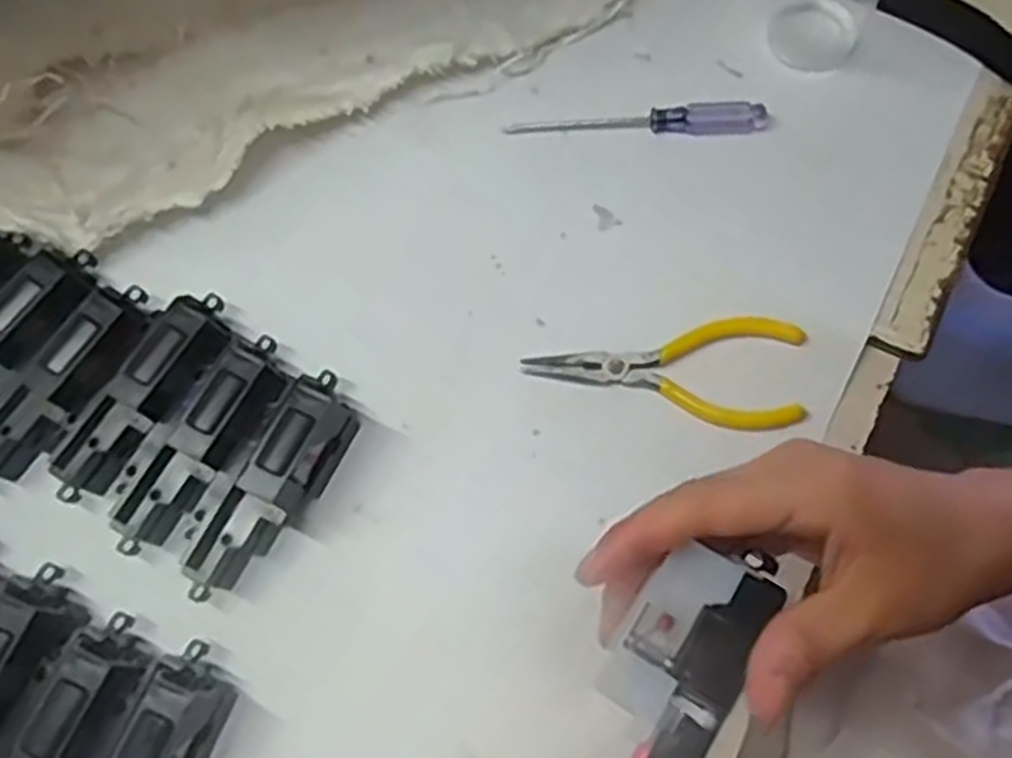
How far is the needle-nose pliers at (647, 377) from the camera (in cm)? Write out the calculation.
Opposite edges: (521, 359), (807, 415)
True size parallel to the image plane ≈ 13.3 cm
Size in the image = √((807 - 521)² + (415 - 359)²) = 291 px
Focal length ≈ 870 px
Distance = focal length × true size / size in the image = 870 × 13.3 / 291 = 39.8 cm
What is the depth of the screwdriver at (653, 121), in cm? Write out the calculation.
Opposite edges: (507, 126), (768, 126)
True size parallel to the image plane ≈ 13.1 cm
Size in the image = 768 - 507 = 261 px
Distance = focal length × true size / size in the image = 870 × 13.1 / 261 = 43.7 cm
